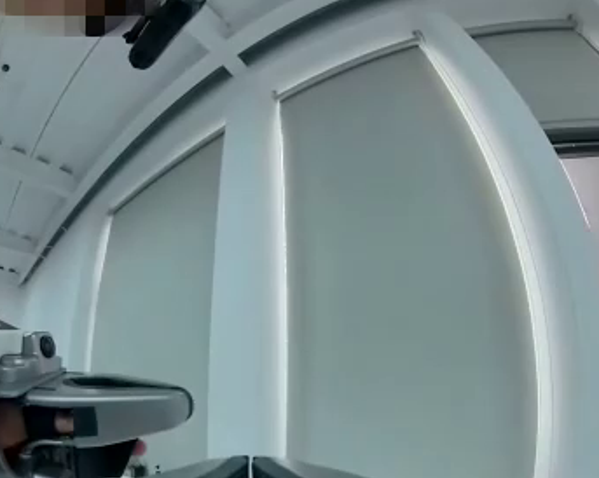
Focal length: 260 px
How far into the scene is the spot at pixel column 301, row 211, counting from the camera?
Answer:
1.121 meters
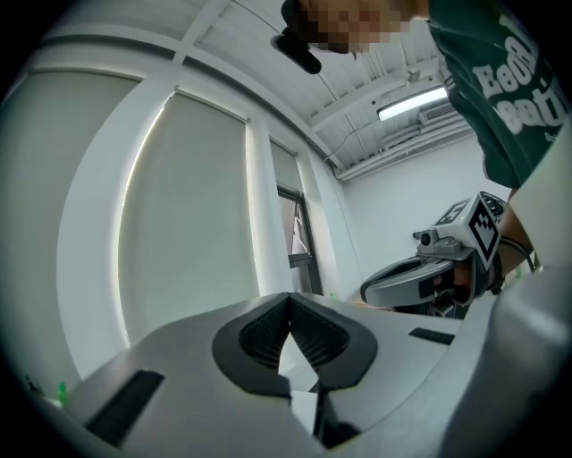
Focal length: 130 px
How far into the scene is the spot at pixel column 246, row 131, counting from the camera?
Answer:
1.144 meters
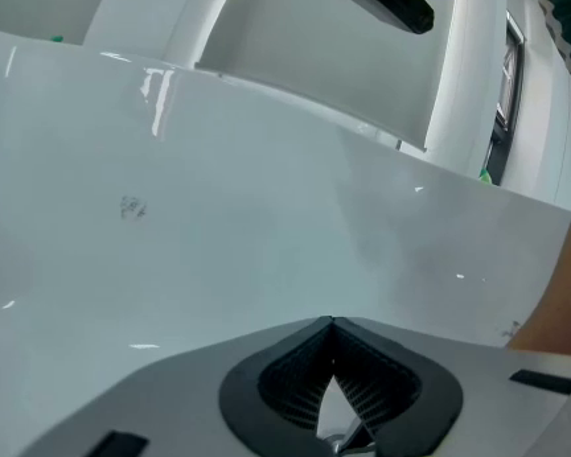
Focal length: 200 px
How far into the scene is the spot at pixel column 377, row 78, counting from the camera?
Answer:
0.470 meters
